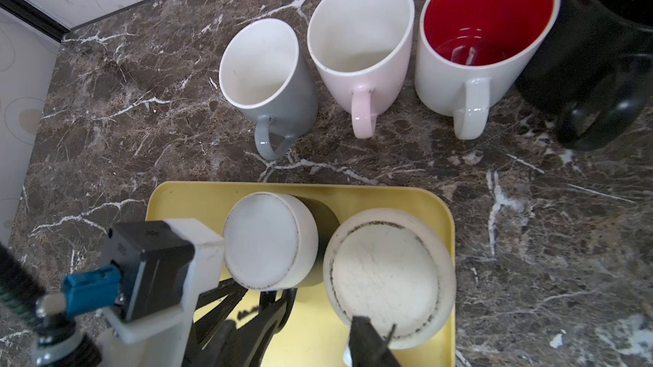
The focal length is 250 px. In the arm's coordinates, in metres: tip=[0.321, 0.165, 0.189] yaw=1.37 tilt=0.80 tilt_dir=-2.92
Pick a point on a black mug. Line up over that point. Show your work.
Black mug: pixel (588, 75)
Going straight down, the gripper lands at: (340, 298)
Error right in the picture ≈ 0.172 m
Error up in the picture ≈ 0.137 m
Picture right, in the arm's axes = (cos(yaw), sin(yaw)) = (cos(1.37), sin(1.37)) = (0.199, 0.980)
Picture up, in the arm's axes = (-sin(yaw), cos(yaw)) = (-0.980, 0.199)
Move = error right × picture right + error up × picture up = 0.172 × (0.199, 0.980) + 0.137 × (-0.980, 0.199) = (-0.100, 0.196) m
Goal = tip + move = (0.321, 0.165) + (-0.100, 0.196) = (0.221, 0.361) m
Length of the move = √((-0.100)² + 0.196²) = 0.220 m
Lined up already (within 0.02 m)? 0.220 ≥ 0.02, so no
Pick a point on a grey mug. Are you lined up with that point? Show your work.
Grey mug: pixel (266, 80)
Going straight down, the gripper lands at: (340, 298)
Error right in the picture ≈ -0.076 m
Error up in the picture ≈ 0.197 m
Picture right, in the arm's axes = (cos(yaw), sin(yaw)) = (cos(1.37), sin(1.37)) = (0.199, 0.980)
Picture up, in the arm's axes = (-sin(yaw), cos(yaw)) = (-0.980, 0.199)
Move = error right × picture right + error up × picture up = -0.076 × (0.199, 0.980) + 0.197 × (-0.980, 0.199) = (-0.208, -0.035) m
Goal = tip + move = (0.321, 0.165) + (-0.208, -0.035) = (0.113, 0.130) m
Length of the move = √((-0.208)² + (-0.035)²) = 0.211 m
Lined up (within 0.02 m)? 0.211 ≥ 0.02, so no
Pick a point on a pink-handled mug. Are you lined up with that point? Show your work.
Pink-handled mug: pixel (361, 20)
Going straight down, the gripper lands at: (340, 298)
Error right in the picture ≈ 0.028 m
Error up in the picture ≈ 0.215 m
Picture right, in the arm's axes = (cos(yaw), sin(yaw)) = (cos(1.37), sin(1.37)) = (0.199, 0.980)
Picture up, in the arm's axes = (-sin(yaw), cos(yaw)) = (-0.980, 0.199)
Move = error right × picture right + error up × picture up = 0.028 × (0.199, 0.980) + 0.215 × (-0.980, 0.199) = (-0.205, 0.070) m
Goal = tip + move = (0.321, 0.165) + (-0.205, 0.070) = (0.116, 0.235) m
Length of the move = √((-0.205)² + 0.070²) = 0.217 m
Lined up (within 0.02 m)? 0.217 ≥ 0.02, so no
